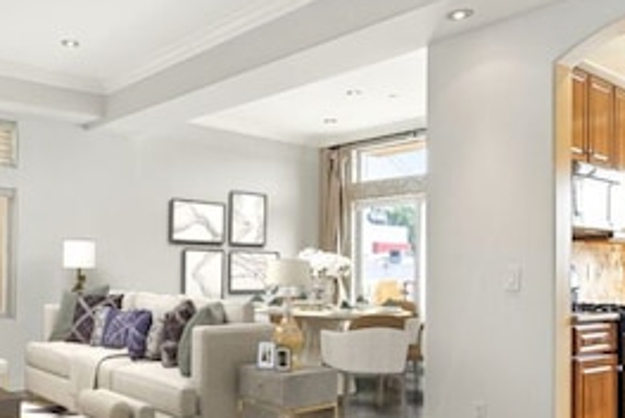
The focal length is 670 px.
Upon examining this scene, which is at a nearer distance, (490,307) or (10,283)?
(490,307)

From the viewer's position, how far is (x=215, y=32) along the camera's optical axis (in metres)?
5.14

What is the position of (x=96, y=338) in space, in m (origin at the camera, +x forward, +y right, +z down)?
(5.23, -1.79, 1.07)

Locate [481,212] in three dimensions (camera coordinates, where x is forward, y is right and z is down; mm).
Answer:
(4144, 946, 40)

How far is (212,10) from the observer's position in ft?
15.8

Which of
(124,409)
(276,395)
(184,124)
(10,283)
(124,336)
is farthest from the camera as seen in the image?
(184,124)

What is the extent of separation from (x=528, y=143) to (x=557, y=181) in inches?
10.5

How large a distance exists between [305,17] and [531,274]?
6.92ft

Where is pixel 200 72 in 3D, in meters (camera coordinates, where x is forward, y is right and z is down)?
(5.37, -0.92, -1.07)

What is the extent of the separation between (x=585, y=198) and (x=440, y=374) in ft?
5.07

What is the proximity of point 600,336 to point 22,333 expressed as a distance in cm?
480

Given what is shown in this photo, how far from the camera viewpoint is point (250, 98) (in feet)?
18.5

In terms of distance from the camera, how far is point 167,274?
734 centimetres

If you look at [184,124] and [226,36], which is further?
[184,124]

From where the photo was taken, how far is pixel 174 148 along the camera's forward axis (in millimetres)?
7557

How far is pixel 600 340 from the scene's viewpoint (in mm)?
4188

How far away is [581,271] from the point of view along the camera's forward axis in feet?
17.8

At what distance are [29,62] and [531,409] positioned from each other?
4839 millimetres

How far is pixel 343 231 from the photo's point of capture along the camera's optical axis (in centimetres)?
887

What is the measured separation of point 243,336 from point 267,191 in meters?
4.66

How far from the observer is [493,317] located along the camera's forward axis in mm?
4036

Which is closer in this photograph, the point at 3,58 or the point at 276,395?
the point at 276,395

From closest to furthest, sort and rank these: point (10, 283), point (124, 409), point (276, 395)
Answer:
point (124, 409) → point (276, 395) → point (10, 283)
